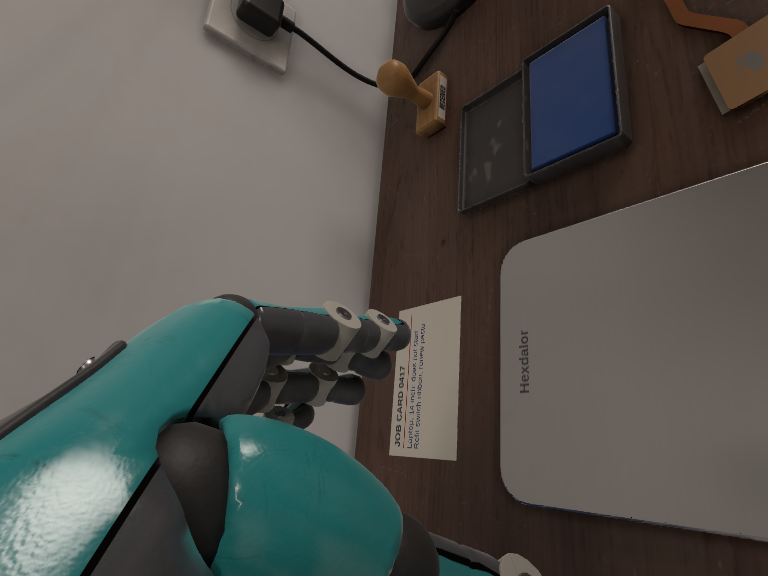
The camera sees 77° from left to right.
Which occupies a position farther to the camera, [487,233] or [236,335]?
[487,233]

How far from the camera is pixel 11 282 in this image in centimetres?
31.9

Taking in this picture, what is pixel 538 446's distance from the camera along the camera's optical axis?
0.285m

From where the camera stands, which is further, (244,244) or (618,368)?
(244,244)

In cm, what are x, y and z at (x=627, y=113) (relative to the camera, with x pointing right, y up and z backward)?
(15.8, 11.3, -31.3)

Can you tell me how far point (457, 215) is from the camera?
0.424 m

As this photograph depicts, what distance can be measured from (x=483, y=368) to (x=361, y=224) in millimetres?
234

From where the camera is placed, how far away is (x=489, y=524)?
1.041ft

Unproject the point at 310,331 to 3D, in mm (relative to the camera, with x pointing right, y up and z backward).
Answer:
(-15, -9, -101)

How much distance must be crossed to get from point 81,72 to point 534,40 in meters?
0.365

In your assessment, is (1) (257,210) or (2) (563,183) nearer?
(2) (563,183)

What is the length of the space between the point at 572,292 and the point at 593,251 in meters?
0.027

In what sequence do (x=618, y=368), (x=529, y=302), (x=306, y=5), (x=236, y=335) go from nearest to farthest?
(x=236, y=335) → (x=618, y=368) → (x=529, y=302) → (x=306, y=5)

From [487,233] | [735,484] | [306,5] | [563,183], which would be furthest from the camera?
[306,5]

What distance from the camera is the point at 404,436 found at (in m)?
0.400

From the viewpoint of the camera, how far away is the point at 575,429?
27.1 cm

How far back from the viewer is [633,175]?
0.305 metres

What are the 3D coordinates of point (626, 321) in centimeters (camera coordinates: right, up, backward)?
(13.3, -1.8, -26.5)

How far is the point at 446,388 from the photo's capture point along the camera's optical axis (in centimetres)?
37.8

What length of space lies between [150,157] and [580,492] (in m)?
0.390

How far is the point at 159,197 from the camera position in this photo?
0.392 m

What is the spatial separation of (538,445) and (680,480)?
7.6 centimetres

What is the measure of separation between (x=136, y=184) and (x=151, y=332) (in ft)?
1.182
